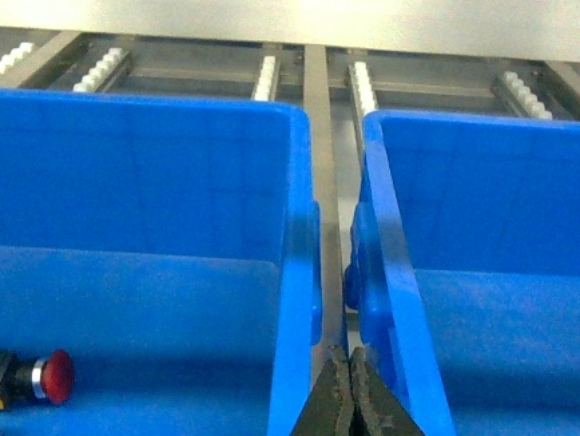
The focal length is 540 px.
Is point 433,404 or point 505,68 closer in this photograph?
point 433,404

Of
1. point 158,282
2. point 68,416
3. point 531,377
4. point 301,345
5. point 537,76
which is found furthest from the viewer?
point 537,76

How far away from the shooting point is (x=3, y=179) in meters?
0.46

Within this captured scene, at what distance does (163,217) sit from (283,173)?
0.388 ft

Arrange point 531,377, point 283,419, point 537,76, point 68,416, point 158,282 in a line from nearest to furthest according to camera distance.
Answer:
point 283,419 < point 68,416 < point 531,377 < point 158,282 < point 537,76

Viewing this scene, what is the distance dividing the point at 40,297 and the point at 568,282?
48.4 cm

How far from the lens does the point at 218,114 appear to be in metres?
0.42

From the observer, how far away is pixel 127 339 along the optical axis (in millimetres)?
431

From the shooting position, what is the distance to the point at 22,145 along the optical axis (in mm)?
443

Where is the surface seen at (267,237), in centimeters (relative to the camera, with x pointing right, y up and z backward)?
(-2.0, -1.8, -48.4)

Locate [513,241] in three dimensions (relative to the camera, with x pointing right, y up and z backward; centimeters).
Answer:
(20.5, -2.2, -48.8)

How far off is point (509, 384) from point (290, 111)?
27.6 cm

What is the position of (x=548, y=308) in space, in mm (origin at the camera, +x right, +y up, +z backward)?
(235, -83, -480)

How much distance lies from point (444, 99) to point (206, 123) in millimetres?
685

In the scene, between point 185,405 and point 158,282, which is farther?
point 158,282

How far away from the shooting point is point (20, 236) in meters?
0.50

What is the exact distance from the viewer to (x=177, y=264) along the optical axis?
496 mm

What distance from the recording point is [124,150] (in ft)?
1.45

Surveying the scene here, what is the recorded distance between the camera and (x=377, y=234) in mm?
305

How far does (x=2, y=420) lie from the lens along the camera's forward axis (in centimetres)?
36.5

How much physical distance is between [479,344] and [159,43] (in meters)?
0.81

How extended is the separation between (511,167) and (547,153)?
30 millimetres
